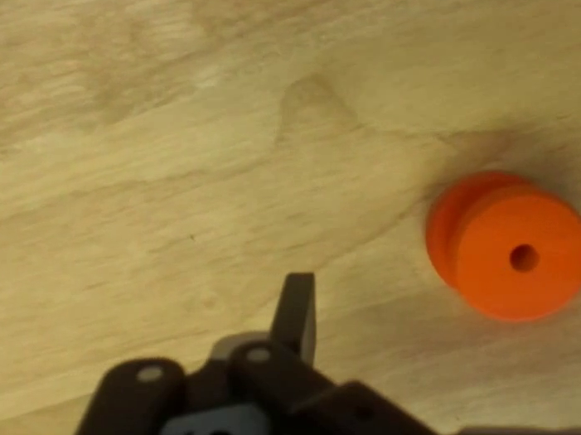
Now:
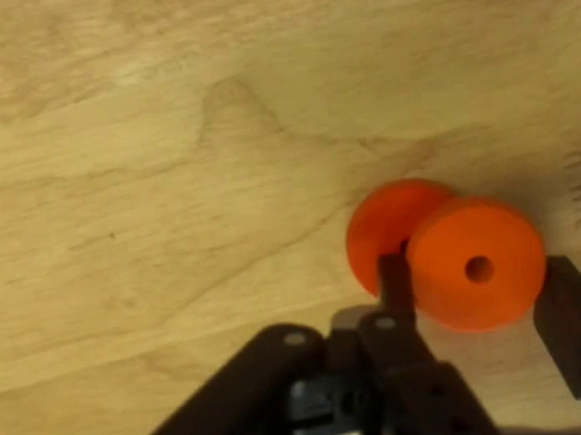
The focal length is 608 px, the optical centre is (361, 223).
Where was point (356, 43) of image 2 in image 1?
[434, 38]
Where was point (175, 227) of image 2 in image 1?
[254, 227]
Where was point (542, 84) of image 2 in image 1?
out of view
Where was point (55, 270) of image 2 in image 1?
[135, 273]
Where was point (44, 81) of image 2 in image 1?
[125, 87]
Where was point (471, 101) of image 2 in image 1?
[548, 91]
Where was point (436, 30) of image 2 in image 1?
[513, 22]
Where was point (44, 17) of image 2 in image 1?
[125, 24]
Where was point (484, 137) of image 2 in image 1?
[561, 127]
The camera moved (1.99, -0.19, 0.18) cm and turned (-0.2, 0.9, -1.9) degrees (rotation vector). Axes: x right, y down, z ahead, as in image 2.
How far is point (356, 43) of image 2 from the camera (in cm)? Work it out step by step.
Match in image 1: (434, 38)
Lens distortion: small
Corrected for the turn = (434, 38) rotated by (0.2, -0.9, 1.9) degrees = (431, 38)
Parallax in x = 431 − 356 = 75 px
Pixels from centre = 431 − 361 = 70 px
Depth = (focal length × move right − pixels from centre × move ahead) / parallax = (608 × 1.99 − 70 × 0.18) / 75 = (1209.92 − 12.6) / 75 = 1197.32 / 75 = 16.0 cm
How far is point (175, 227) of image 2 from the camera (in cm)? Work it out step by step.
Match in image 1: (254, 227)
Lens distortion: small
Corrected for the turn = (254, 227) rotated by (0.2, -0.9, 1.9) degrees = (244, 221)
Parallax in x = 244 − 175 = 69 px
Pixels from centre = 244 − 361 = -117 px
Depth = (focal length × move right − pixels from centre × move ahead) / parallax = (608 × 1.99 − (-117) × 0.18) / 69 = (1209.92 − (-21.06)) / 69 = 1230.98 / 69 = 17.8 cm
